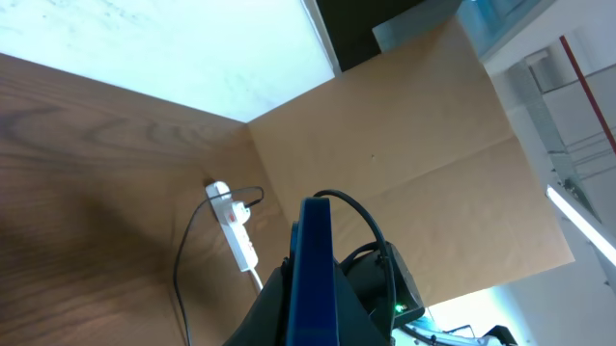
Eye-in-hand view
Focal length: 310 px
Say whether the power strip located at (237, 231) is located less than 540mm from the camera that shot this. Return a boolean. False
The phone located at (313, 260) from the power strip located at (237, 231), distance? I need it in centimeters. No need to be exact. 66cm
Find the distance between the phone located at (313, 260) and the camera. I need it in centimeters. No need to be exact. 8cm
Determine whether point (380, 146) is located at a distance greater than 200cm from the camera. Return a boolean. False
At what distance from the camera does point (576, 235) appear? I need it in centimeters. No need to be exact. 292cm
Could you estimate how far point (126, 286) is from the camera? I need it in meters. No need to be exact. 0.41m
